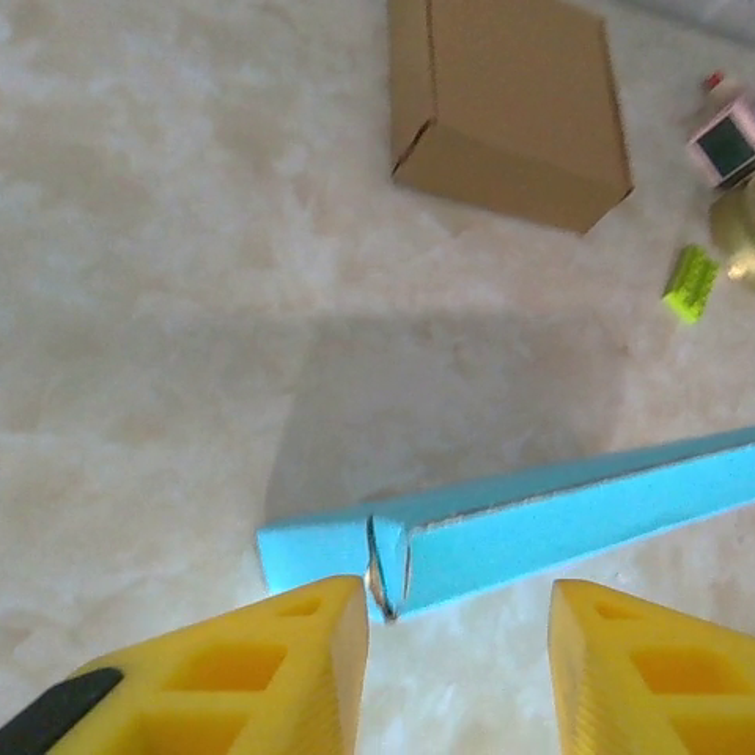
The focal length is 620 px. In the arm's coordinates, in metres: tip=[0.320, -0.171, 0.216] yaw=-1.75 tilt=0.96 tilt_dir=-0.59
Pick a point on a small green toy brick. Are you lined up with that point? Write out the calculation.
Small green toy brick: at (692, 279)
Where the gripper would land, going straight down: (215, 625)
Offset right in the picture: about 0.308 m
Offset up in the picture: about 0.254 m
Picture right, in the arm's axes = (cos(yaw), sin(yaw)) = (cos(-1.75), sin(-1.75)) = (-0.178, -0.984)
Picture up, in the arm's axes = (-sin(yaw), cos(yaw)) = (0.984, -0.178)
Move = offset right * picture right + offset up * picture up = 0.308 * (-0.178, -0.984) + 0.254 * (0.984, -0.178) = (0.195, -0.348) m
New position = tip + move = (0.320, -0.171) + (0.195, -0.348) = (0.515, -0.519) m
Length of the move = sqrt(0.195^2 + (-0.348)^2) = 0.399 m
Lined up (within 0.02 m)? 0.399 >= 0.02, so no
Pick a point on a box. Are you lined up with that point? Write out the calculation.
Box: at (504, 101)
Where the gripper would land, going straight down: (215, 625)
Offset right in the picture: about 0.110 m
Offset up in the picture: about 0.295 m
Picture right, in the arm's axes = (cos(yaw), sin(yaw)) = (cos(-1.75), sin(-1.75)) = (-0.178, -0.984)
Picture up, in the arm's axes = (-sin(yaw), cos(yaw)) = (0.984, -0.178)
Move = offset right * picture right + offset up * picture up = 0.110 * (-0.178, -0.984) + 0.295 * (0.984, -0.178) = (0.271, -0.161) m
New position = tip + move = (0.320, -0.171) + (0.271, -0.161) = (0.591, -0.332) m
Length of the move = sqrt(0.271^2 + (-0.161)^2) = 0.315 m
Lined up (within 0.02 m)? 0.315 >= 0.02, so no
